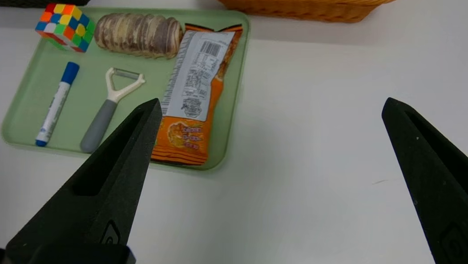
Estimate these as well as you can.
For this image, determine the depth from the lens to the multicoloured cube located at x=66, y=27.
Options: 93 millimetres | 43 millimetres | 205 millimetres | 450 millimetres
450 millimetres
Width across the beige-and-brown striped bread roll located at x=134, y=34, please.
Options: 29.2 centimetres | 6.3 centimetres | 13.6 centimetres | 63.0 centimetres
6.3 centimetres
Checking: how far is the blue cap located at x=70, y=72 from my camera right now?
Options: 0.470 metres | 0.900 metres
0.470 metres
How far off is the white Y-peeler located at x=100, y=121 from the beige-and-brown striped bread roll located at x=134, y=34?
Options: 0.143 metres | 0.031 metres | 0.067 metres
0.143 metres
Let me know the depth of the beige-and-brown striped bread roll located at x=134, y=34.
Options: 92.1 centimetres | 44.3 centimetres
44.3 centimetres
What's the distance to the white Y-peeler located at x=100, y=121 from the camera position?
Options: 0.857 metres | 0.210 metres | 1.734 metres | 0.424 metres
0.424 metres
